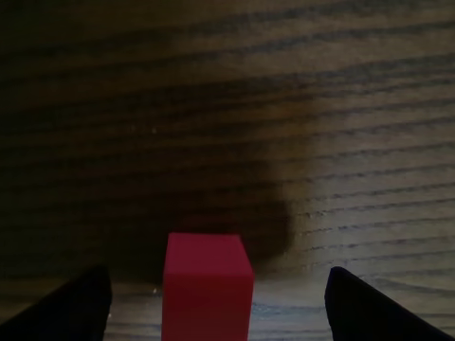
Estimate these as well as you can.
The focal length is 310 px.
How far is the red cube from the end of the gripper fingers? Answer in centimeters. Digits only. 1.8
